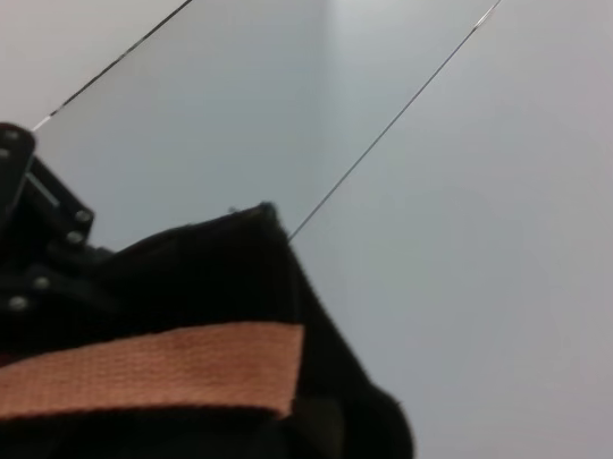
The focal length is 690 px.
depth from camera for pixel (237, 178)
74.7 centimeters.
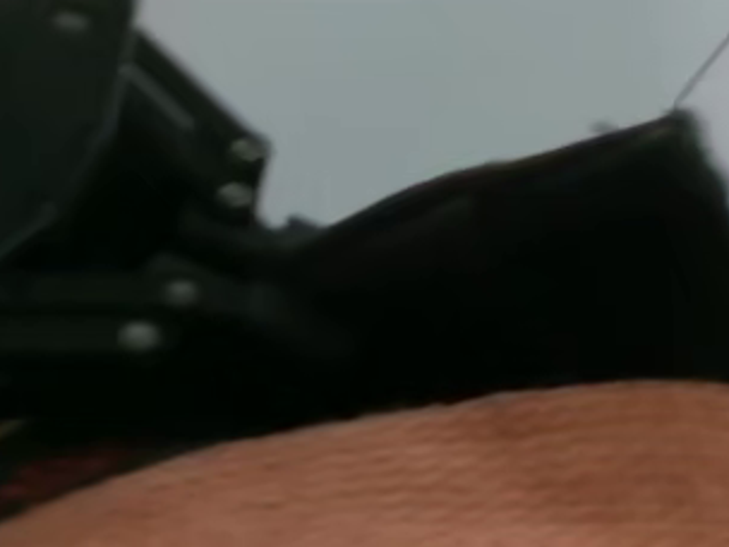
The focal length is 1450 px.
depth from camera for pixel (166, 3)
83.2 centimeters.
